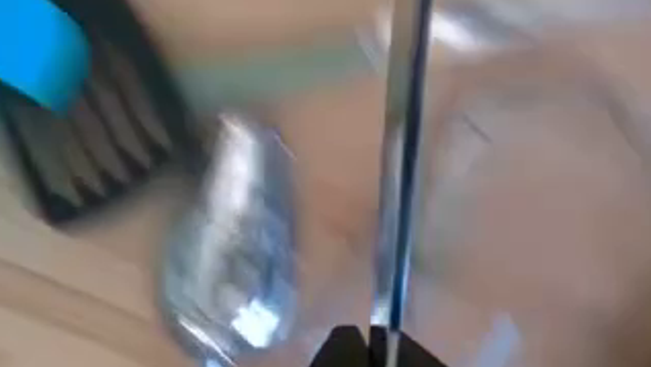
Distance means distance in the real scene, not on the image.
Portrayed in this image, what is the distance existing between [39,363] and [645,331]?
30.1 cm

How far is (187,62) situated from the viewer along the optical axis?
290 millimetres

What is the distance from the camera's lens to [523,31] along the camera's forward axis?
0.29 m

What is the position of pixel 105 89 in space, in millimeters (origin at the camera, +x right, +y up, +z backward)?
(-91, 39, -279)

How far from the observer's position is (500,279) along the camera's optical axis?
1.037 feet

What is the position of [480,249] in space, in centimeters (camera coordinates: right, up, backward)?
(7.2, -3.1, -31.2)

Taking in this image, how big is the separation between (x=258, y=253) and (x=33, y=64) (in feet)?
0.40

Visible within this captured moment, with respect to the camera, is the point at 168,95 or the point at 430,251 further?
the point at 430,251

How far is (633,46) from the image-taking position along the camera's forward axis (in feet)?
0.96

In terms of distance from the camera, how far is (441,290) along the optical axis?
317 mm

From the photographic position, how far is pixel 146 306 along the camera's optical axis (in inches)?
12.45

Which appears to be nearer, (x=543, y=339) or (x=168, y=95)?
(x=168, y=95)

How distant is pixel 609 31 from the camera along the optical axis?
292 mm

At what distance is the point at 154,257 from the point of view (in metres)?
0.31

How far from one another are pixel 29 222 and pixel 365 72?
0.17 meters

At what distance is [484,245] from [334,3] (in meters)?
0.13

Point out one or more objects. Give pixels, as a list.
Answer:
- slim silver utensil (400, 107)
